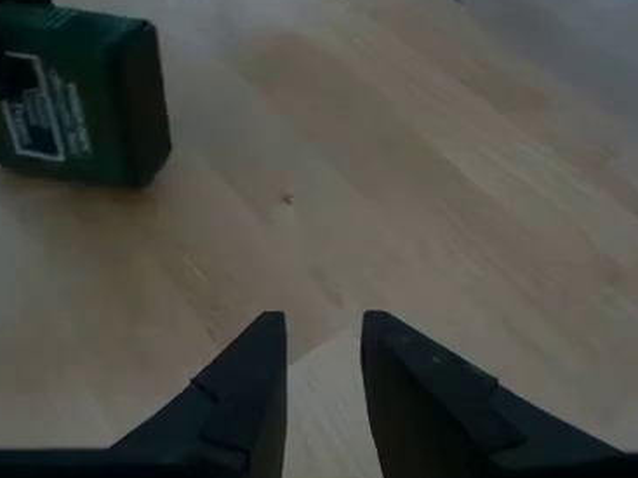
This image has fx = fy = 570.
Question: How far away from the viewer does the spot at pixel (166, 190) sit?
[A] 102.9 cm [B] 23.3 cm [C] 48.9 cm
Answer: [B]

Question: In this image, which is closer: the spot at pixel (306, 174) or the spot at pixel (595, 388)?
[A] the spot at pixel (595, 388) [B] the spot at pixel (306, 174)
Answer: [A]

Question: So how far is the spot at pixel (541, 277) from the spot at pixel (7, 332)?
[A] 19.9 cm [B] 13.2 cm [C] 8.7 cm
Answer: [A]

